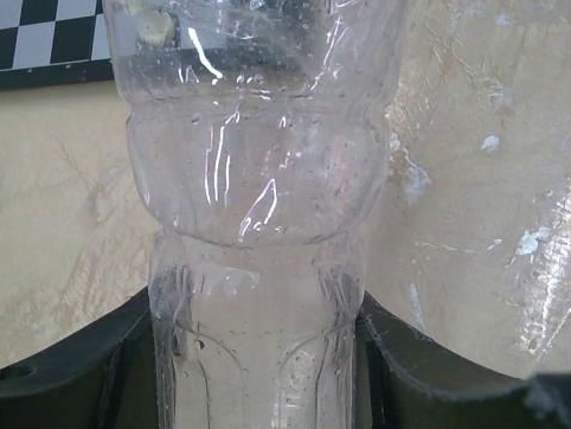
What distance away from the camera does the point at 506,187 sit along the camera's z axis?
10.09 inches

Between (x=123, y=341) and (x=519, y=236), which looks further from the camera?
(x=519, y=236)

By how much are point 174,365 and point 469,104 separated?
0.781 feet

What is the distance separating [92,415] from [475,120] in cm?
25.6

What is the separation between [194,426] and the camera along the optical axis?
0.091 meters

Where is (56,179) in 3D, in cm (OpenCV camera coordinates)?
(-17.2, -2.6, 34.4)

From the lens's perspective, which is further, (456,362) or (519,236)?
(519,236)

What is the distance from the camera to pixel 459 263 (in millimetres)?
257

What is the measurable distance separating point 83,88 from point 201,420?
0.325 meters

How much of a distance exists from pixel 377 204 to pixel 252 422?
7.88 inches

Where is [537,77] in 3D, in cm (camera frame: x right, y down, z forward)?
(14.4, -7.8, 26.1)

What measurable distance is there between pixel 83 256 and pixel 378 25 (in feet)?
0.971

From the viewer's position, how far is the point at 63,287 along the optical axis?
0.327 meters

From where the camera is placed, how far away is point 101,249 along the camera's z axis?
32.3 centimetres

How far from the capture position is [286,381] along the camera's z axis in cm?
8.8

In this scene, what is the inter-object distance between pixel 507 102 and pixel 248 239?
0.235m

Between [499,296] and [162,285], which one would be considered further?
[499,296]

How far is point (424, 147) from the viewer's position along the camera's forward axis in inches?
10.71

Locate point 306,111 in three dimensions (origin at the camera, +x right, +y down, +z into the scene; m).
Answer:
(0.004, -0.018, 0.082)

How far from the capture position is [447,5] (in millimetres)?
281

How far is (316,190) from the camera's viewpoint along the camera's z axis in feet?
0.272
